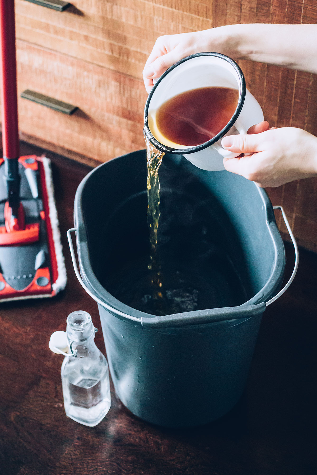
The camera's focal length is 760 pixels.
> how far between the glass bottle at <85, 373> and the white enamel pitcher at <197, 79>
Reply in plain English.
44.5 cm
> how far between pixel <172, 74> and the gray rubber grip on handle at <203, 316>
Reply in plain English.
32.3 cm
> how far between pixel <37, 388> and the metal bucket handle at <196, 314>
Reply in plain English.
38.8 cm
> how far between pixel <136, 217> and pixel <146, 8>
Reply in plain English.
33.3 cm
